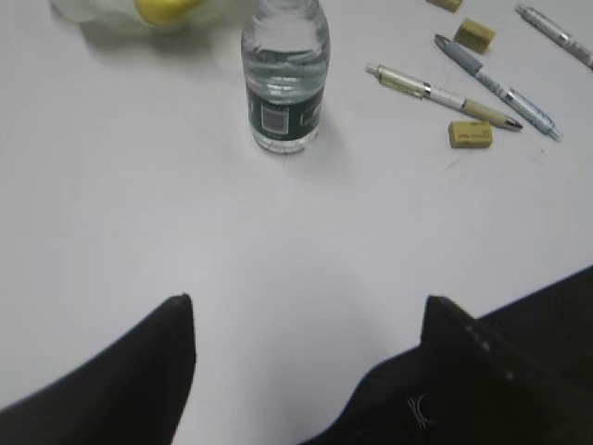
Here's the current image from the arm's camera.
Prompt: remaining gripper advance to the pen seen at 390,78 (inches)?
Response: About 13.0 inches.

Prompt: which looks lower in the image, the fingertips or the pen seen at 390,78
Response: The fingertips.

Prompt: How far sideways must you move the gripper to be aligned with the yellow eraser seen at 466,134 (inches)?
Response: Right 5.5 inches.

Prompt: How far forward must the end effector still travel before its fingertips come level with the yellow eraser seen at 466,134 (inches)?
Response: About 11.3 inches.

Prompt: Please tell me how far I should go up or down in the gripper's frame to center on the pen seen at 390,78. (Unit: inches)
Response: Up 1.4 inches.

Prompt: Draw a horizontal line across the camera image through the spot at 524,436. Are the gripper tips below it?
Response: No.

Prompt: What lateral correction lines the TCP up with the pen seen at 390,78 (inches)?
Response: Right 3.1 inches.

